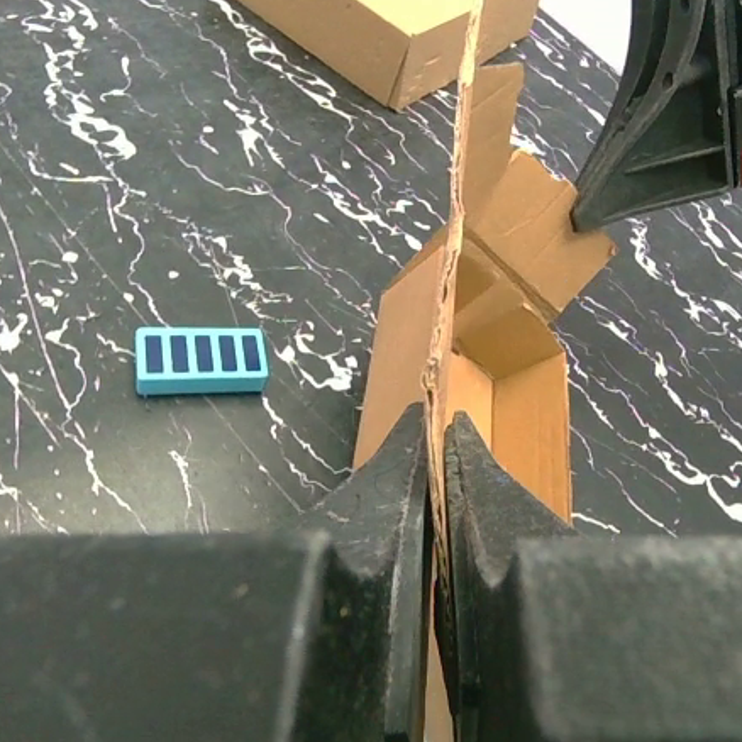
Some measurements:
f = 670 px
Q: Please compare the cardboard located at (378, 2) and the small blue ribbed block located at (178, 361) and say which is nearer to the camera.
A: small blue ribbed block
Q: What's the small blue ribbed block located at (178, 361)'s width? Give it in cm.
A: 3.1
Q: How far does the small blue ribbed block located at (178, 361) extend at its longest? Give it in cm.
A: 5.7
Q: What is the true 3D distance from the cardboard located at (378, 2) to the small blue ribbed block located at (178, 361)? Give it in cm.
A: 31.8
